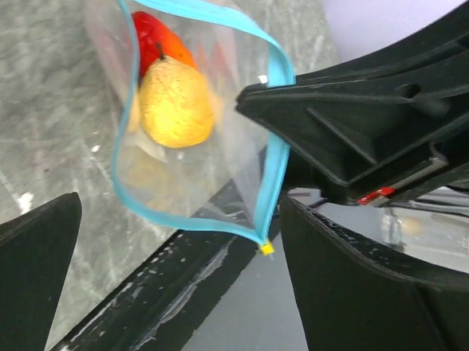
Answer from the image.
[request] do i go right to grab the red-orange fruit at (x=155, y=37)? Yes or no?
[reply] no
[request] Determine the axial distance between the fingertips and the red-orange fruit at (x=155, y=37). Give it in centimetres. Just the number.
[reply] 19.9
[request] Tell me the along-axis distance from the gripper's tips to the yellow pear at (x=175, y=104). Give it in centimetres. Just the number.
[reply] 13.3
